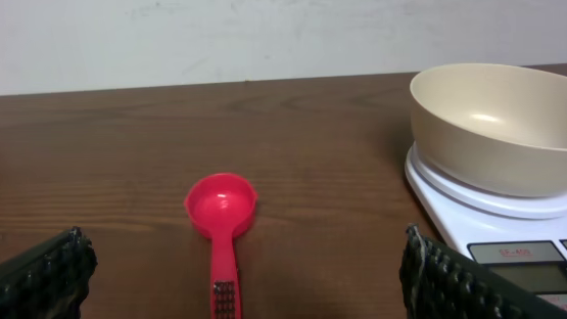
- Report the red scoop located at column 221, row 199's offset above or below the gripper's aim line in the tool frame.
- Down 5.2in
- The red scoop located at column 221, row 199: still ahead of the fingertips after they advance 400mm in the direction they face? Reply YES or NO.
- NO
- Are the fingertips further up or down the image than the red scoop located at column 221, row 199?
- Down
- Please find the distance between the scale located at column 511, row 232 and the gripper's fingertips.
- Around 10.9in
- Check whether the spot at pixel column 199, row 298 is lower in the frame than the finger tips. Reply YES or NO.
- YES
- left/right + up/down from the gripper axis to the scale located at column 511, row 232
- Right 8.4in, down 4.6in
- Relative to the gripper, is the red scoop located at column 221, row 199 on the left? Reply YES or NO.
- YES
